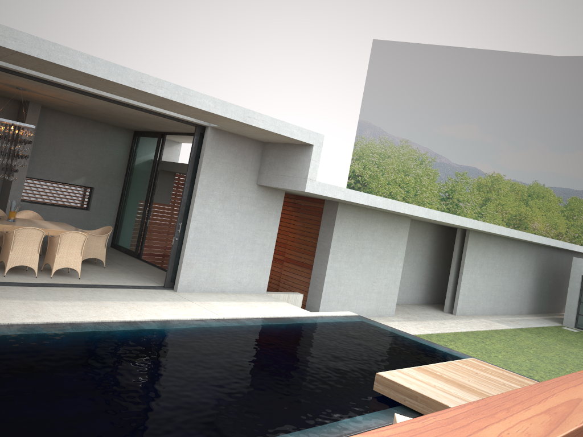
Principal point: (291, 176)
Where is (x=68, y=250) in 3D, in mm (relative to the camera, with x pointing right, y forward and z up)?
(-3967, 8955, -1324)

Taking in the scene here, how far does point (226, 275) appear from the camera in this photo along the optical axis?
410 inches

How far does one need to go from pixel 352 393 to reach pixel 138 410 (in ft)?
8.48

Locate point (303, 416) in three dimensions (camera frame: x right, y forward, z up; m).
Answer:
(0.12, 5.03, -2.40)

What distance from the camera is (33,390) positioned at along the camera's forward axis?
4.51 metres

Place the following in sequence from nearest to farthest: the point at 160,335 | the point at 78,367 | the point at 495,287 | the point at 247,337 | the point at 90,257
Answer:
the point at 78,367, the point at 160,335, the point at 247,337, the point at 90,257, the point at 495,287

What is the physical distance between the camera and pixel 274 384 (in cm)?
575

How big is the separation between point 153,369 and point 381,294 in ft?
31.7

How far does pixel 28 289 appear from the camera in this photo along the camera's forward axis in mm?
7865

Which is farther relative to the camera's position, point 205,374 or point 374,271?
point 374,271

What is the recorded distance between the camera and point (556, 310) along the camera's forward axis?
78.5ft

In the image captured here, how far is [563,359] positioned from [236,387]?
445 inches

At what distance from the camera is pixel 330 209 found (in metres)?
12.8

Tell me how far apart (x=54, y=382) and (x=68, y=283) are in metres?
4.22

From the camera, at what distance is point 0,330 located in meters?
5.83

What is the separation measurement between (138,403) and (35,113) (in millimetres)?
8854

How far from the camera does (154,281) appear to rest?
10107 millimetres

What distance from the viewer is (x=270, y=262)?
36.8 ft

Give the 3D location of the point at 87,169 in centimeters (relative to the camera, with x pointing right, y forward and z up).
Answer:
(-531, 1310, 18)

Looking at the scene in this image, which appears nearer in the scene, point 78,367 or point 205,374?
point 78,367

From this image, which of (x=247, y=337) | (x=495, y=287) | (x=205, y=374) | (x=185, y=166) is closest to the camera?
(x=205, y=374)

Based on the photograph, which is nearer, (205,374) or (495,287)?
(205,374)

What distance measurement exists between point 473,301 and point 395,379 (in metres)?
13.4
